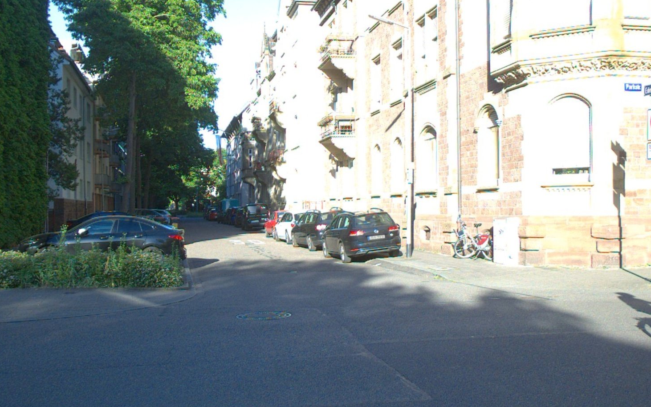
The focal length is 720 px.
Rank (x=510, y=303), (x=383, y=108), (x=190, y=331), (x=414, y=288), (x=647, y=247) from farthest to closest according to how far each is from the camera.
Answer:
(x=383, y=108)
(x=647, y=247)
(x=414, y=288)
(x=510, y=303)
(x=190, y=331)

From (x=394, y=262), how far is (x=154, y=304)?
8996 mm

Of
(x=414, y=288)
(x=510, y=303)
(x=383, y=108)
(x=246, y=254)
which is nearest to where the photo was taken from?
(x=510, y=303)

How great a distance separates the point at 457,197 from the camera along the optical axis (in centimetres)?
2180

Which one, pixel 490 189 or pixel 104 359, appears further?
pixel 490 189

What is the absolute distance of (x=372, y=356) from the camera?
7.12 meters

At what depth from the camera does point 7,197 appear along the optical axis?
27.0 metres

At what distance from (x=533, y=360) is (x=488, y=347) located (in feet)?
1.97

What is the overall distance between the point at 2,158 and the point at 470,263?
667 inches

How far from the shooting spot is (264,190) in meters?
66.2

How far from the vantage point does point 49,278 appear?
14.3 meters

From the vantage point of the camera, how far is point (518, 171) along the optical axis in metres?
18.3

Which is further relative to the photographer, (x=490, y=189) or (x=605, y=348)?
(x=490, y=189)

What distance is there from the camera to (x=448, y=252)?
21.9 meters

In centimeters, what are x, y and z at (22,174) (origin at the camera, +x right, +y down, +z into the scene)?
(-1246, -113, 2929)

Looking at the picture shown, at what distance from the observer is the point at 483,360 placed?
6934 millimetres

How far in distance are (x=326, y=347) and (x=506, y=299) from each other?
481cm

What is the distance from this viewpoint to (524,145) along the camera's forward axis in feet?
59.0

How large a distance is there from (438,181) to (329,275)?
811 centimetres

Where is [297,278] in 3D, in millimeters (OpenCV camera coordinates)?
(-634, 1608, 16122)

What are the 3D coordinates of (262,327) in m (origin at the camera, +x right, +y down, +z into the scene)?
(-0.76, 1.43, 8.69)

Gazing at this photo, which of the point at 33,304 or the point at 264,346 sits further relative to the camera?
the point at 33,304

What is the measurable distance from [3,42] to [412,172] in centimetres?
1501
